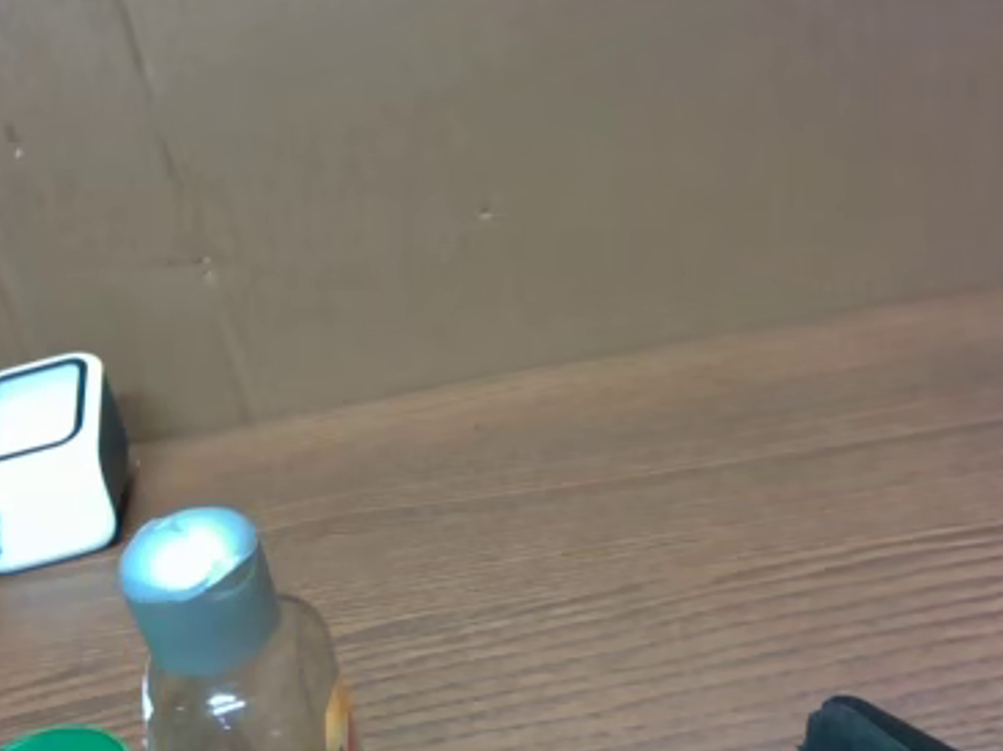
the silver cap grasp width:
29 mm
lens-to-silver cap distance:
184 mm
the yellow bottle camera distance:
193 mm
